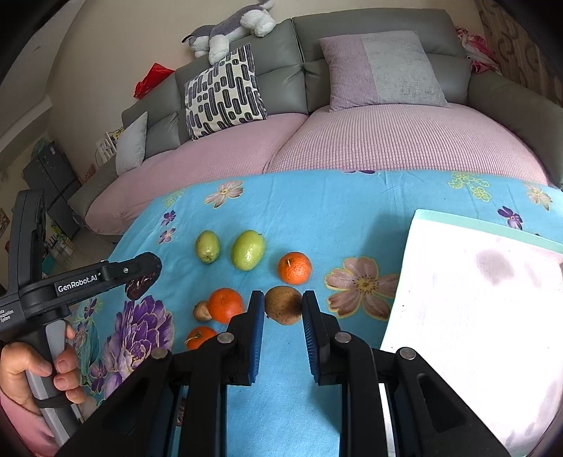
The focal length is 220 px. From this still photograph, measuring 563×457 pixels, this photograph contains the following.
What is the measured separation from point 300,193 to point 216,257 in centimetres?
15.6

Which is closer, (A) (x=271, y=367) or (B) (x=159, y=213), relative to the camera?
(A) (x=271, y=367)

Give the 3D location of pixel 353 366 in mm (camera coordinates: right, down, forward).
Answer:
(25, 42, 61)

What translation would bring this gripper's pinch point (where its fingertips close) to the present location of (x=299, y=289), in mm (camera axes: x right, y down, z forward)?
(19, 13, 93)

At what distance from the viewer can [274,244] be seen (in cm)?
27.5

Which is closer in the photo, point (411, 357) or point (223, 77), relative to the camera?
point (411, 357)

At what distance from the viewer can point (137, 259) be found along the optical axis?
0.172m

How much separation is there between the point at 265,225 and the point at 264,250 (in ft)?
0.171

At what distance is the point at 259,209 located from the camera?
33.0cm

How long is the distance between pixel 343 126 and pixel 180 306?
0.512 meters

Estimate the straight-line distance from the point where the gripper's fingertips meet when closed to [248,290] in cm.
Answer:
12.0

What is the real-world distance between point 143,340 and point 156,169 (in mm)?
786

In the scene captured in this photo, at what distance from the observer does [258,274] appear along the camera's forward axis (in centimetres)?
25.2

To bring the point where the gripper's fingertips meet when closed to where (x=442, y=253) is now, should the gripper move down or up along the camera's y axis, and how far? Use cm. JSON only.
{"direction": "up", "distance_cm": 2.4}

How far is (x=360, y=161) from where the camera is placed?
1.206 feet

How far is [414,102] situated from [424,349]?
0.676 meters

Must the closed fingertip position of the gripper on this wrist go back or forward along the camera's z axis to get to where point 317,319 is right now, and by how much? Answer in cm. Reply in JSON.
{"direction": "back", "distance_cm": 3.8}

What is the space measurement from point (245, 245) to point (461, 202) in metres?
0.295

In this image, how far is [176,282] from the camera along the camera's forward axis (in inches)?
11.08

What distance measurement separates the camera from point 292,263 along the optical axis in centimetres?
21.5

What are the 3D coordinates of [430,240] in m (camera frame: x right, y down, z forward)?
(0.165, -0.002, 0.196)

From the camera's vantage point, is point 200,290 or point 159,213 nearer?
point 200,290

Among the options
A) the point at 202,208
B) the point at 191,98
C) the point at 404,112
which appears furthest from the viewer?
the point at 191,98

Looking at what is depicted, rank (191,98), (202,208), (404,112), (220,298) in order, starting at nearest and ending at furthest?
(220,298), (202,208), (404,112), (191,98)

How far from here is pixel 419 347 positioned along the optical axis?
135mm

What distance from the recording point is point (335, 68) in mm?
543

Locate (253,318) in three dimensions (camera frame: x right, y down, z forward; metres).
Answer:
(-0.012, 0.035, 0.093)
